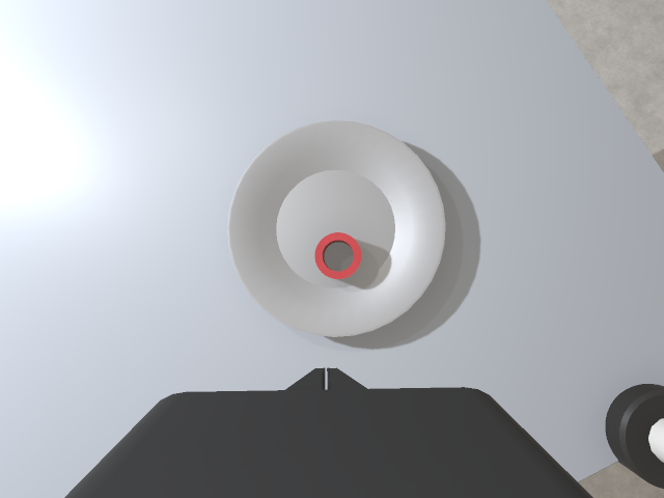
<question>Can you measure point 642,443 to the plate near 326,199? Roughly is fine.</question>
<answer>38 centimeters.</answer>
<question>Can you measure point 402,24 to point 98,258? Roughly is fine.</question>
<answer>44 centimeters.</answer>
<question>Can you measure point 14,160 to point 278,177? Roughly is fine.</question>
<answer>33 centimeters.</answer>
<question>Can you measure point 293,105 to point 157,35? Roughly is fine.</question>
<answer>19 centimeters.</answer>
<question>How far away does point 278,177 sit from the point where this was shot? Roughly is fine.</question>
<answer>35 centimeters.</answer>
<question>Which object lies further away from the lens, point 14,160 or point 642,443?</question>
<answer>Point 14,160.</answer>
